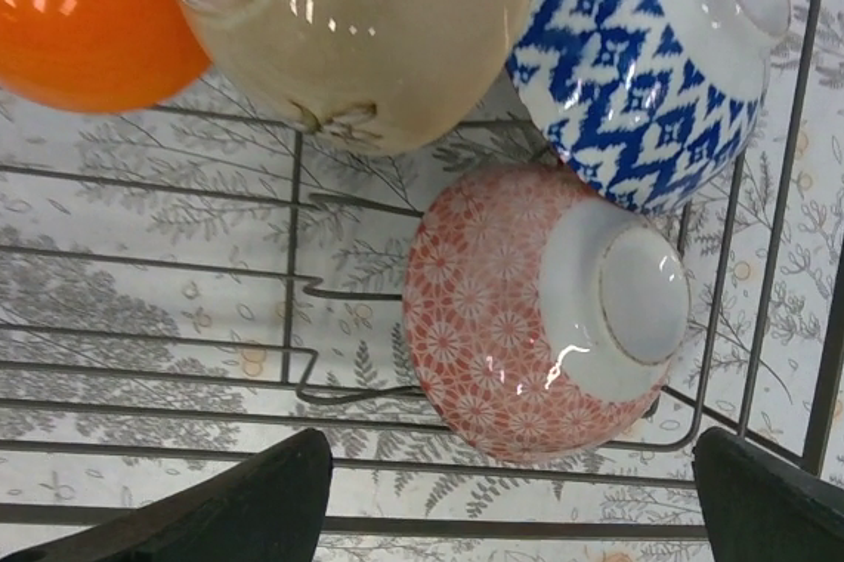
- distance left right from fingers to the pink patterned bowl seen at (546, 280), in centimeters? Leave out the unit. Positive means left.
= -1
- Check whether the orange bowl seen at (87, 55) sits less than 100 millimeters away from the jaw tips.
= No.
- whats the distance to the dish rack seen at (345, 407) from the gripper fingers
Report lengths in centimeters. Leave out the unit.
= 17
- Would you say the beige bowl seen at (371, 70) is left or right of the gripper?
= left
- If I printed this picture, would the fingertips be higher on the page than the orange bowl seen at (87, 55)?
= No.
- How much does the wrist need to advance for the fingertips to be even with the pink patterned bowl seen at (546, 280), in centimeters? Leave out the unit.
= 6
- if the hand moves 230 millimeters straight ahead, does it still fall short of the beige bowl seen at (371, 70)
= No.
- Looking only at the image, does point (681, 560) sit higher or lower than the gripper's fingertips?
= Lower.
